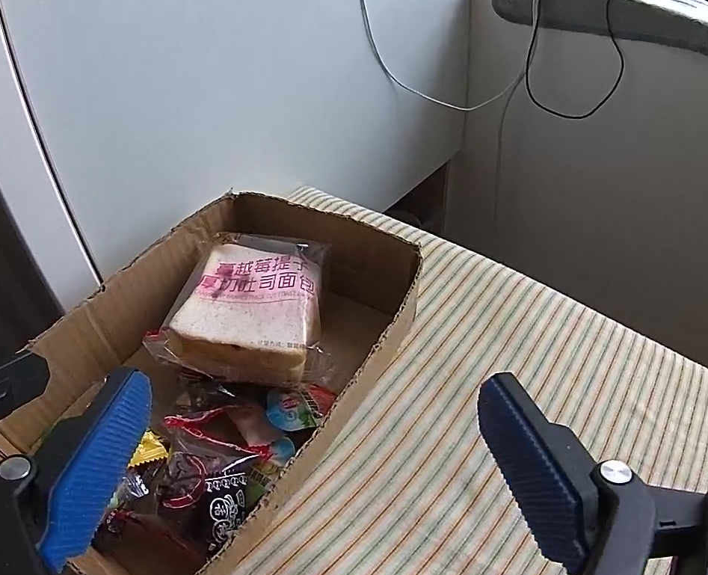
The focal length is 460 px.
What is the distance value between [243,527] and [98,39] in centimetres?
29.5

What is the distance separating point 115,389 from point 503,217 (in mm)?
749

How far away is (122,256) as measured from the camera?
1.085 feet

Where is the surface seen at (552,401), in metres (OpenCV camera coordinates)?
(0.127, 0.074, 0.268)

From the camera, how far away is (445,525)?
218 mm

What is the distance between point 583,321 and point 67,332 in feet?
1.159

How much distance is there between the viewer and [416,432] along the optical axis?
25.9 centimetres

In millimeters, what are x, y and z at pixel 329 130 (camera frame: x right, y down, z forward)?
(-25, -166, 467)

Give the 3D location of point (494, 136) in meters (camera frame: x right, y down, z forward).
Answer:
(0.229, -0.236, 0.685)

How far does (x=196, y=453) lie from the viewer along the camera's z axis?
210mm

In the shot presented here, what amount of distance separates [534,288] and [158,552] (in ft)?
1.010

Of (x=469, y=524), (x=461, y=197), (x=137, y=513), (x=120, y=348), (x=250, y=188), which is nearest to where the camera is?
(x=137, y=513)

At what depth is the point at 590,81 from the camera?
53.3 centimetres

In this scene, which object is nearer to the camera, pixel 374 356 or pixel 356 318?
pixel 374 356

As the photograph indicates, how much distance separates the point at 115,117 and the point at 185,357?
178mm

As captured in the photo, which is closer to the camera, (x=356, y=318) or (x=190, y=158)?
(x=356, y=318)

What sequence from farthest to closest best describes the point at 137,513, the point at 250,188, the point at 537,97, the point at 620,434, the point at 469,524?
the point at 537,97
the point at 250,188
the point at 620,434
the point at 469,524
the point at 137,513

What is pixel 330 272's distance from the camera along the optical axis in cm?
33.2

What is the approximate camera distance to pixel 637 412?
254 millimetres

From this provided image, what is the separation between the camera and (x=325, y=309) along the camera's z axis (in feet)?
1.072

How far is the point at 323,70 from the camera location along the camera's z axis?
1.380 ft

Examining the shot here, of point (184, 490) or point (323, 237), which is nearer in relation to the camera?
point (184, 490)

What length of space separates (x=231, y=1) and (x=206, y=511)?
349mm
